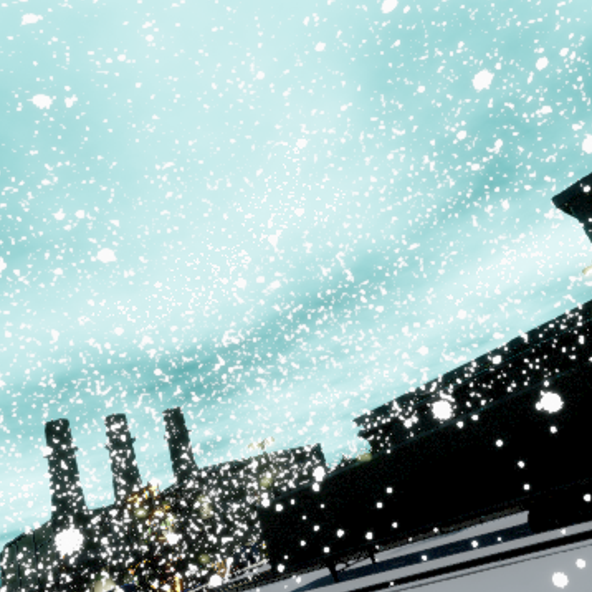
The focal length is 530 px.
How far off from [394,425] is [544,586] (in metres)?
44.6

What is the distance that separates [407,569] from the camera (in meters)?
16.3

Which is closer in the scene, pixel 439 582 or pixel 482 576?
pixel 482 576

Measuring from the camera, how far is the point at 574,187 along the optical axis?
31.9 meters

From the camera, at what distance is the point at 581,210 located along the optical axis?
32.0 meters

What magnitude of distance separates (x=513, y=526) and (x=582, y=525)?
4.61m

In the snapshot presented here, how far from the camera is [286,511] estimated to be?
21565 millimetres

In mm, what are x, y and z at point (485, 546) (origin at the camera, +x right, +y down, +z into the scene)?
(5664, 7458, 15156)

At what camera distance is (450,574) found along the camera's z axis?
45.7ft

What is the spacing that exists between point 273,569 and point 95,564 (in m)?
69.5

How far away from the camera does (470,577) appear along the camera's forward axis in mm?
13013

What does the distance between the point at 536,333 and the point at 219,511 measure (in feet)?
179

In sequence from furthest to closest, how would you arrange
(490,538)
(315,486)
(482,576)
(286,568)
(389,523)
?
(286,568)
(389,523)
(490,538)
(482,576)
(315,486)

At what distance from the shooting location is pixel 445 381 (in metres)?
48.4

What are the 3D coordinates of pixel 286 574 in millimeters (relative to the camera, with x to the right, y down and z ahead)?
(-397, 17002, 31886)

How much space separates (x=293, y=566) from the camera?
2107cm

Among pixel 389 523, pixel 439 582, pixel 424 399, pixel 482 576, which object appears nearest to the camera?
pixel 482 576

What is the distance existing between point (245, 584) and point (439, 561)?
2331 cm

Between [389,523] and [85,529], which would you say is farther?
[85,529]

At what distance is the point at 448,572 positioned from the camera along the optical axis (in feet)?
46.8

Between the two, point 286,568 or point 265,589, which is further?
point 265,589

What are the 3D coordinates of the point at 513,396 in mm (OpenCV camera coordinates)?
(6285, 2909, 14689)

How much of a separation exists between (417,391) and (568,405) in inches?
1488
